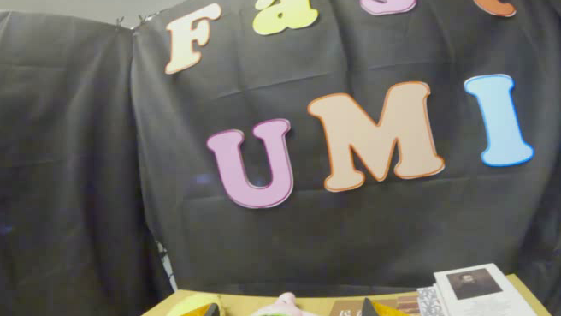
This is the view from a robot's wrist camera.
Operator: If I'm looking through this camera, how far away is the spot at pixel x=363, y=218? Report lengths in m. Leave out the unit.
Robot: 0.846
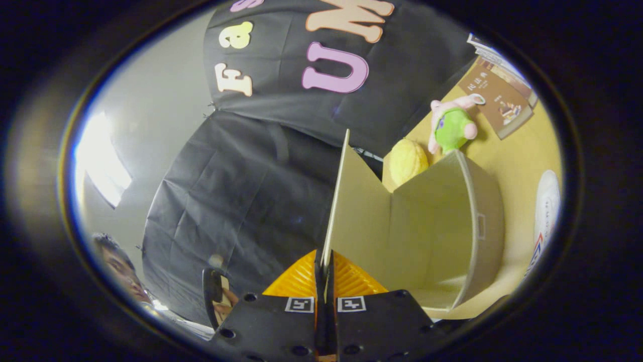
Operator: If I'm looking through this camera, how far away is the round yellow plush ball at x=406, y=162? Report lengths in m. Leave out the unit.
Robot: 0.519
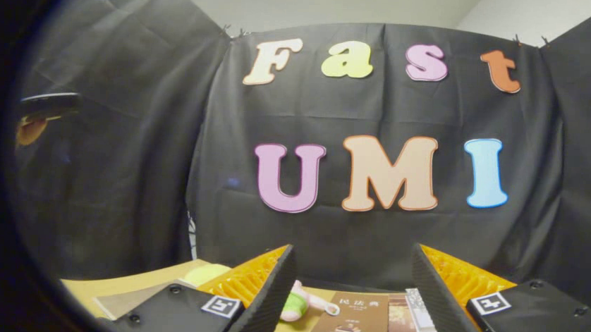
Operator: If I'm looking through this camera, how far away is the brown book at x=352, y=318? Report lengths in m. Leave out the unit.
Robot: 0.466
